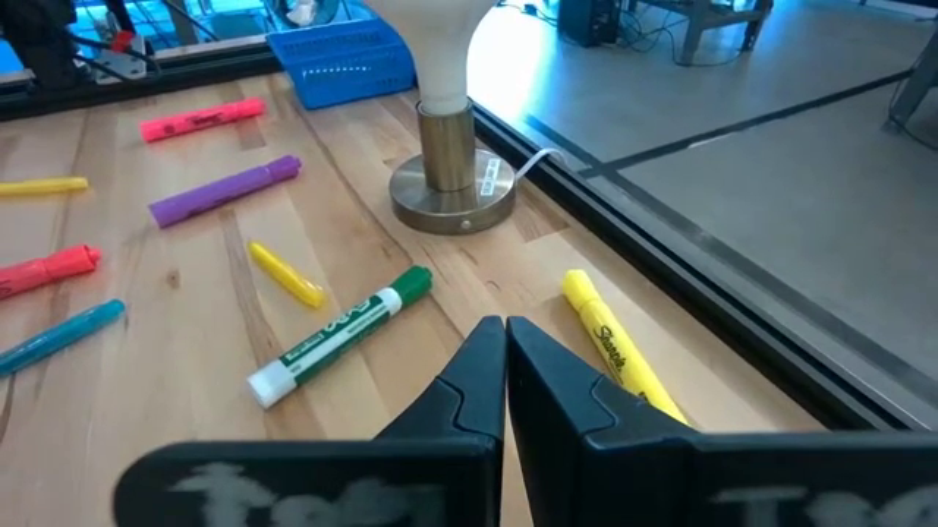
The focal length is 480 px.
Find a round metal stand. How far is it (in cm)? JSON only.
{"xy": [447, 176], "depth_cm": 35.1}
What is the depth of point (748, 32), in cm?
317.1
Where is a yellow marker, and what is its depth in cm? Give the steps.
Pixel: (623, 352)
Endpoints: (606, 364), (634, 344)
Size in the image = √((634 − 606)² + (364 − 344)²) = 34 px
Physical size ≈ 1.9 cm
Distance from the camera = focal length × physical size / size in the image = 480 × 1.9 / 34 = 26.8 cm
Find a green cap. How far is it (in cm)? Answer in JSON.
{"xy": [412, 286], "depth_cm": 29.1}
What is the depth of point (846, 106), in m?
2.517
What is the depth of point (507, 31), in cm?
361.9
